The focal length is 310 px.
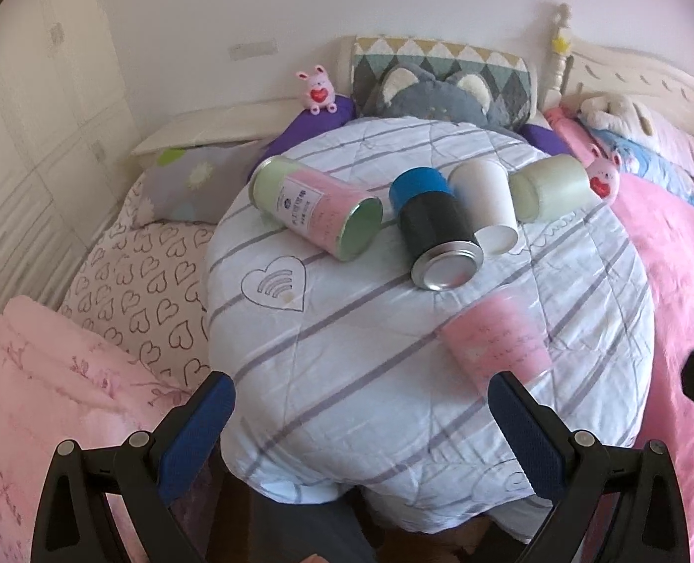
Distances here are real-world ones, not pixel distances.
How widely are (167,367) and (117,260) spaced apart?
59.6 cm

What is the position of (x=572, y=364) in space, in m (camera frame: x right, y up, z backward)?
(0.195, -0.072, -0.206)

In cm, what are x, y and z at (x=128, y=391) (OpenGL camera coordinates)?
(-44.7, -22.1, -47.6)

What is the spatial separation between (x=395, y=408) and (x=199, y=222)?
1054mm

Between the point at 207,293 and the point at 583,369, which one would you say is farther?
the point at 207,293

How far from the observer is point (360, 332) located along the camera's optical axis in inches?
9.72

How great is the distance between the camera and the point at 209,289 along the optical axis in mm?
298

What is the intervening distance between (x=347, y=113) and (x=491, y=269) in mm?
866

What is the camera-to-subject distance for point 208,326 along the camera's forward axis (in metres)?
0.282

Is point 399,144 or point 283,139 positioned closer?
point 399,144

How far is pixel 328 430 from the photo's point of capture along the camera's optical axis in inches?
8.01

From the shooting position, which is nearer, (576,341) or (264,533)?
(576,341)

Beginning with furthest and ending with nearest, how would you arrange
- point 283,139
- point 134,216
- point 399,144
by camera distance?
1. point 134,216
2. point 283,139
3. point 399,144

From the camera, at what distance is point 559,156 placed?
0.292 meters

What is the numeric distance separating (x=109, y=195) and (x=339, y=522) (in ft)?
6.564

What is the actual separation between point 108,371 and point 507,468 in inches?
28.32

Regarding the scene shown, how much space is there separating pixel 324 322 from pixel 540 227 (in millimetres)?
279

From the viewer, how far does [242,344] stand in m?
0.249

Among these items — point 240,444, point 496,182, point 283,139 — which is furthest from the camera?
point 283,139

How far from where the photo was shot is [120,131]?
134.2 centimetres

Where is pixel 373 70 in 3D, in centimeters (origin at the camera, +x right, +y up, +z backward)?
(8.8, 77.1, -91.9)

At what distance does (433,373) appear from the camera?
0.221 m

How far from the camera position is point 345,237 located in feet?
0.870
